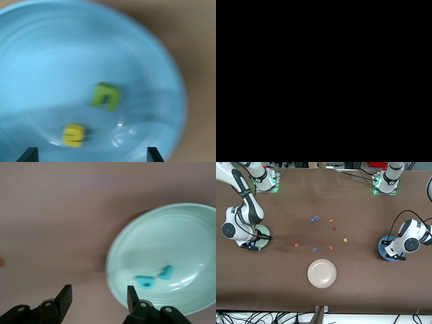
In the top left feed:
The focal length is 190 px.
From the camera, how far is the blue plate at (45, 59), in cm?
The blue plate at (45, 59) sits about 16.0 cm away.

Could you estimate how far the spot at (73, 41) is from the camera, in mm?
Depth: 152 mm.

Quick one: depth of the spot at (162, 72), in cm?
Around 14.7 cm.

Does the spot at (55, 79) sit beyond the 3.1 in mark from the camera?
Yes.

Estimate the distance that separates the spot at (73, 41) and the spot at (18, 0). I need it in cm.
Estimated: 5.3 cm.

